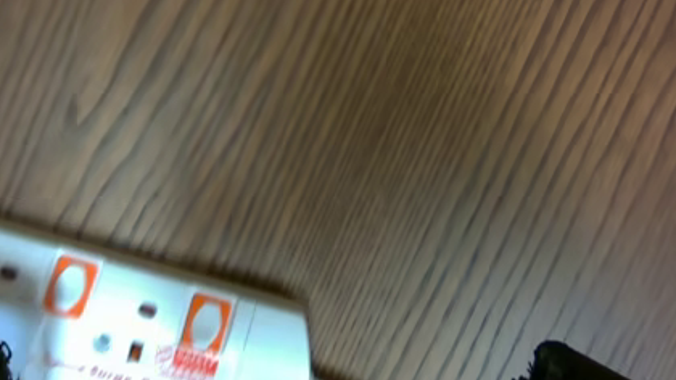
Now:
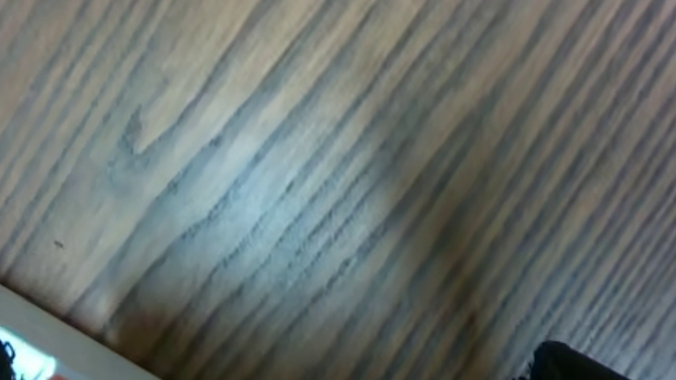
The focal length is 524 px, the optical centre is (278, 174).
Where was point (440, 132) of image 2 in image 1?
[251, 88]
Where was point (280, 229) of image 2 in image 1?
[173, 155]
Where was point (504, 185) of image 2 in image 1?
[288, 112]
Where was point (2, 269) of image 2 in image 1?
[3, 210]
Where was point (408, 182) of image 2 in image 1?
[238, 118]
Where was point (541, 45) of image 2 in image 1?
[297, 34]
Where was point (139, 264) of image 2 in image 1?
[92, 190]
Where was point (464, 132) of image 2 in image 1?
[264, 87]
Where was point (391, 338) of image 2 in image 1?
[243, 203]
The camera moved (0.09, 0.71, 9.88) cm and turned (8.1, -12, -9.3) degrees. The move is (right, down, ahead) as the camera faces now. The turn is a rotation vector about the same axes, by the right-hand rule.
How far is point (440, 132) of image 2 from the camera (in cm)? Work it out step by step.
Same point in image 1: (251, 88)
Lens distortion: small
Corrected for the turn = (251, 88) rotated by (-8.1, 12, 9.3) degrees = (369, 168)
Disparity in x = 369 - 440 = -71 px
Pixels from centre = 369 - 278 = 91 px
Depth = (focal length * move right - pixels from centre * move ahead) / disparity = (524 * 0.09 - 91 * 9.88) / (-71) = (47.16 - 899.08) / (-71) = -851.92 / (-71) = 12.0 cm
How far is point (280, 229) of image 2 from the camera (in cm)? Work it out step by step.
Same point in image 1: (173, 155)
Lens distortion: small
Corrected for the turn = (173, 155) rotated by (-8.1, 12, 9.3) degrees = (282, 221)
Disparity in y = 221 - 229 = -8 px, too small to triangulate
Depth ≈ 12.5 cm
